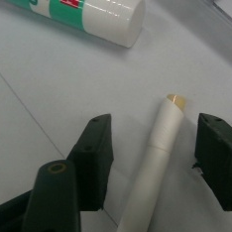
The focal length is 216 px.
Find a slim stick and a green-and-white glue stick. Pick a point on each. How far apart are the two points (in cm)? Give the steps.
Slim stick: at (159, 159), depth ~ 9.9 cm
Green-and-white glue stick: at (89, 15), depth ~ 10.8 cm
Offset in the image plane ~ 7.8 cm
Depth offset = 10.8 - 9.9 = 0.9 cm
Distance = sqrt(offset in the image plane**2 + depth offset**2) = sqrt(7.8**2 + 0.9**2) = 7.9 cm
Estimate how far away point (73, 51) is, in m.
0.13
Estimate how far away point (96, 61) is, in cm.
12.4
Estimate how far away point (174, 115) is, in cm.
10.3
